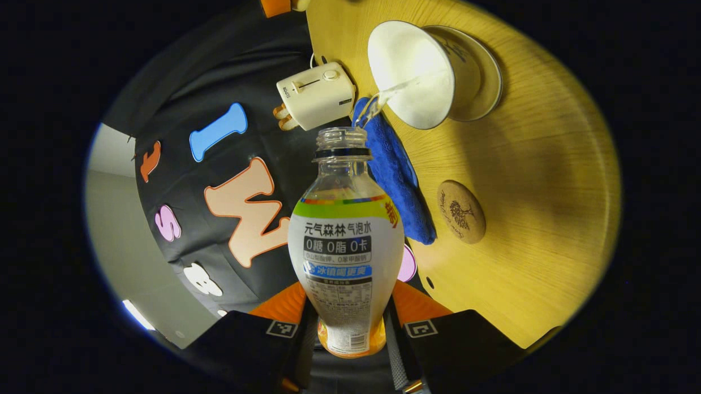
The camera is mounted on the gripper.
- the tipped bottle seen at [345, 243] z-depth: 6.9 centimetres
- lens-to-point [478, 225] distance: 16.6 centimetres
- d(the tipped bottle seen at [345, 243], point [312, 246]): 1.4 centimetres
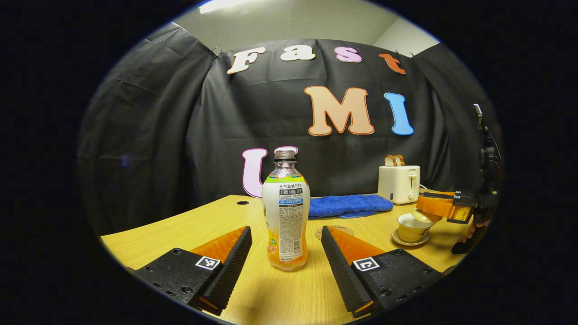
- the wooden table seen at [180, 235] z-depth: 21.7 centimetres
- lens-to-point [244, 197] distance: 64.4 centimetres
- d(point [247, 116], the wooden table seen at [180, 235]): 65.3 centimetres
